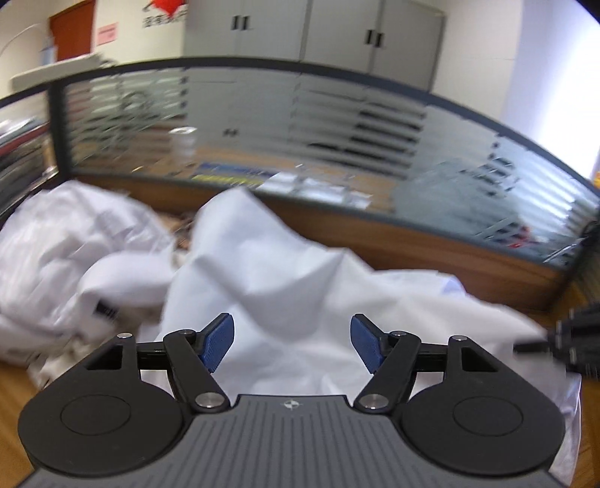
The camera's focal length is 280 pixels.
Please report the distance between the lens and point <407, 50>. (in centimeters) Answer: 138.5
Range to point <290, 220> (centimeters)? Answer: 45.6
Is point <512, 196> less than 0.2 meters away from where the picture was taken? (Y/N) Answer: N
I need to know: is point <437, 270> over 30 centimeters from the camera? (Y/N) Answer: Y
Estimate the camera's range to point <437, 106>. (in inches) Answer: 12.5
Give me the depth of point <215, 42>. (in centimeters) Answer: 151.2
